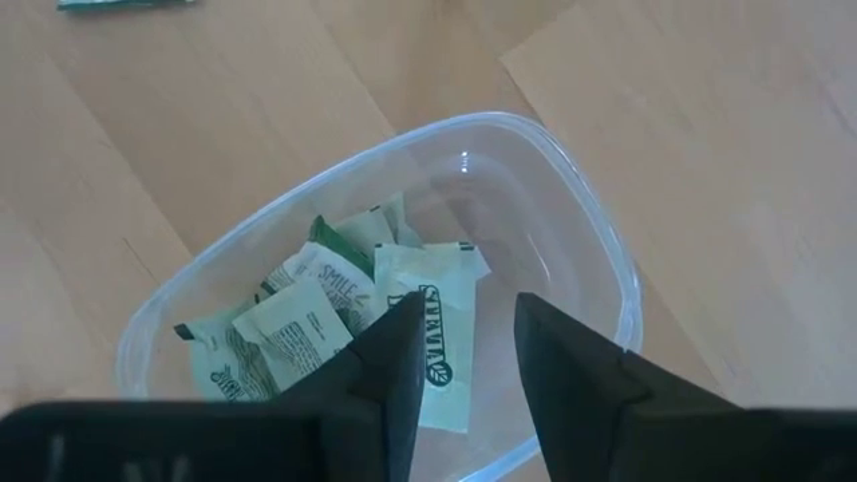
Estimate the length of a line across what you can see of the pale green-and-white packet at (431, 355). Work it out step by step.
Physical size ≈ 6.0 cm
Endpoints: (431, 244), (431, 426)
Size in the image = 426 − 244 = 182 px
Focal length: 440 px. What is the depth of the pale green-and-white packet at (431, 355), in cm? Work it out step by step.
Depth = focal length × physical size / size in the image = 440 × 6.0 / 182 = 14.5 cm
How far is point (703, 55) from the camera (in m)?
0.16
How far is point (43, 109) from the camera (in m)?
0.17
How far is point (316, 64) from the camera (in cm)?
16.7
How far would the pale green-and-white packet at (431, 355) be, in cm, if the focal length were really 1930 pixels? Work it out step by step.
Depth = focal length × physical size / size in the image = 1930 × 6.0 / 182 = 63.6 cm
